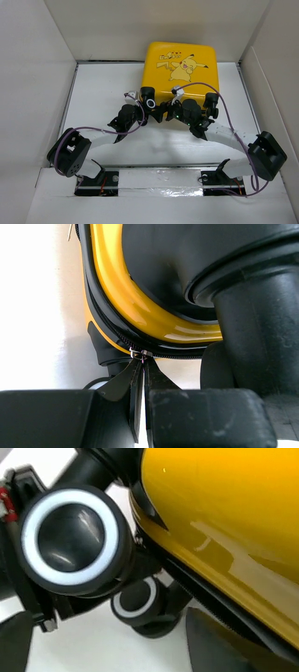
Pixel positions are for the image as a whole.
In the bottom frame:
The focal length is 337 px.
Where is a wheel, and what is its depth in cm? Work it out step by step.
Position in the image: (72, 541)
Opposite edges: (72, 486), (79, 595)
Size in pixels = √((79 − 72)² + (595 − 486)²) = 109 px
Real size ≈ 5.2 cm
Distance = focal length × real size / size in pixels = 337 × 5.2 / 109 = 16.1 cm
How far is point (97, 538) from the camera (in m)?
0.160
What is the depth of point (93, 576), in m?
0.160
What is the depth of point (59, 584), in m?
0.161
